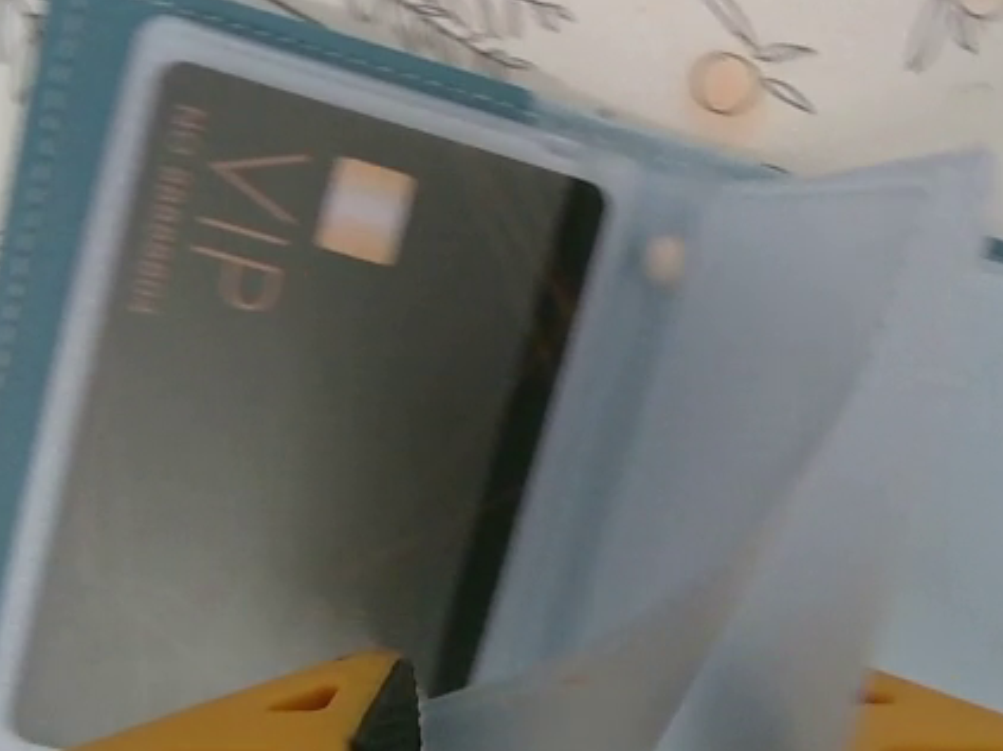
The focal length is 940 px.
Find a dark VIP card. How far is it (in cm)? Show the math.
Location: (345, 286)
Opposite edges: (232, 678), (388, 122)
Span in the image = √((388 − 232)² + (678 − 122)²) = 577 px
Actual span ≈ 7.3 cm
Depth = focal length × actual span ÷ span in the image = 940 × 7.3 ÷ 577 = 11.9 cm
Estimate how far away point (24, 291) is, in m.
0.116
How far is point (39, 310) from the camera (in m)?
0.116
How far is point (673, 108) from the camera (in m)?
0.122
